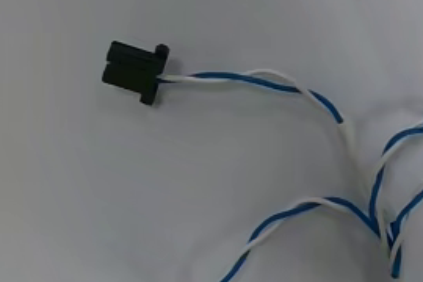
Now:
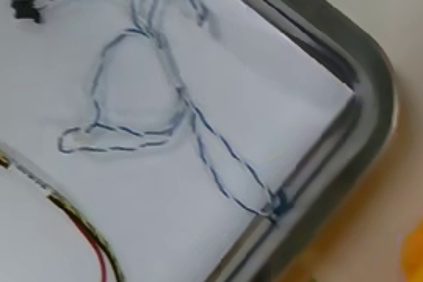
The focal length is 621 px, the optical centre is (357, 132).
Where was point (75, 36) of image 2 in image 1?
[215, 162]
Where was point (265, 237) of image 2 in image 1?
out of view
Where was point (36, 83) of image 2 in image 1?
[85, 218]
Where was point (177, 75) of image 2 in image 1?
out of view
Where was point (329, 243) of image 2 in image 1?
out of view
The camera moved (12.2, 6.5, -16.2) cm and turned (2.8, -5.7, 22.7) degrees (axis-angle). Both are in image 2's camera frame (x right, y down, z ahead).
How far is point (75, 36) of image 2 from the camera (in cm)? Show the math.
In image 1: (215, 162)
Lens distortion: small
Corrected for the turn = (215, 162) rotated by (-2.8, 5.7, -22.7) degrees = (305, 231)
Disparity in x = 305 - 75 = 230 px
Pixels from centre = 305 - 357 = -52 px
Depth = (focal length * move right - pixels from centre * move ahead) / disparity = (621 * 12.2 - (-52) * (-16.2)) / 230 = (7576.2 - 842.4) / 230 = 6733.8 / 230 = 29.3 cm
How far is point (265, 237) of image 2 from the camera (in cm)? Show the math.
In image 1: out of view, so can't triangulate
Estimated depth ~ 29.5 cm
